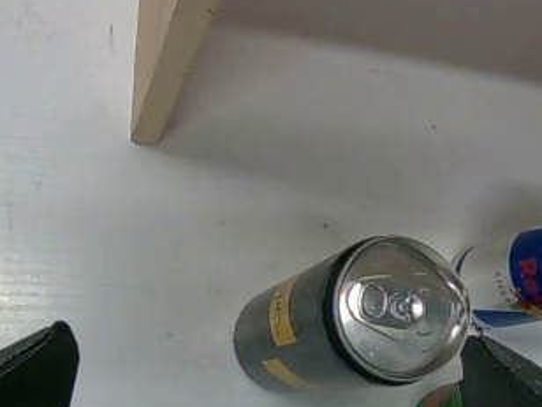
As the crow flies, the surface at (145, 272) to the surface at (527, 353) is 24.4 cm.
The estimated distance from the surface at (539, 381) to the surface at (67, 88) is 32.4 cm.
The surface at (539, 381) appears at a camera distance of 11.0 cm.
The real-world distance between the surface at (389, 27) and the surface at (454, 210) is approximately 12.7 cm.
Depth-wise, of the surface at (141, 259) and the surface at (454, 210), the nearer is the surface at (141, 259).
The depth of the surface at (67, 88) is 38.1 cm.
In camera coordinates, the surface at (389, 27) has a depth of 45.7 cm.
